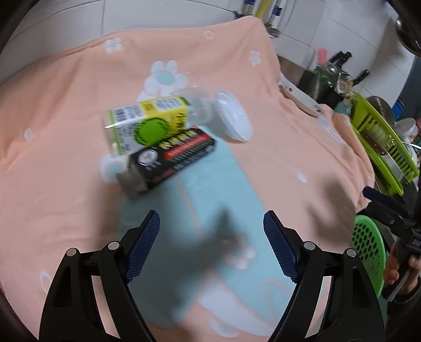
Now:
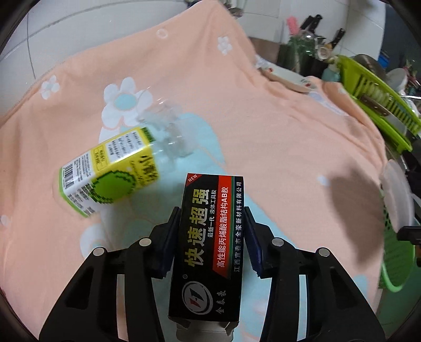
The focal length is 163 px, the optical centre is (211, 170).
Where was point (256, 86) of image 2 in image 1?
[271, 98]
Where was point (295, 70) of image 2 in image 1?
[312, 96]
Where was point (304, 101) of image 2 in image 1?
[307, 120]
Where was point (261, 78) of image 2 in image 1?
[278, 92]
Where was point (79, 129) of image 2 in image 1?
[125, 85]
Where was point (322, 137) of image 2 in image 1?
[312, 149]
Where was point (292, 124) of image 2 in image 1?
[290, 132]
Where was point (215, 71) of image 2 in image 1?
[241, 77]
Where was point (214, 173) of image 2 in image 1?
[218, 142]
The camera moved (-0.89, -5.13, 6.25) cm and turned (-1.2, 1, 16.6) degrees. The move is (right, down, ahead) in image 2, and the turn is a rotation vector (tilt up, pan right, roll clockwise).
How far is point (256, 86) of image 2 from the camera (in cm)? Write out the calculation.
In image 1: (271, 98)
Lens distortion: too large to triangulate
Estimated depth: about 32.7 cm
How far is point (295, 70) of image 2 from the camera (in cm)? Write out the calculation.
In image 1: (312, 96)
Lens distortion: too large to triangulate
Estimated depth: about 48.0 cm
